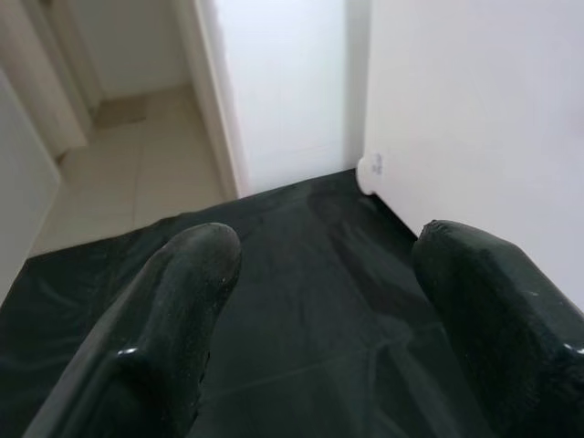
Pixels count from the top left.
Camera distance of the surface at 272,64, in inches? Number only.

20.6

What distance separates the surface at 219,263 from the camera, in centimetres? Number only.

8.3

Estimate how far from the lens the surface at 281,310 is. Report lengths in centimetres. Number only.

35.7

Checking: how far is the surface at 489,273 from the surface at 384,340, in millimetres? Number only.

268

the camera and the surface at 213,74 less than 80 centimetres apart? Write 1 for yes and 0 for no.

1

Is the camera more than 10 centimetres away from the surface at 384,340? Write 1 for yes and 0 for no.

1

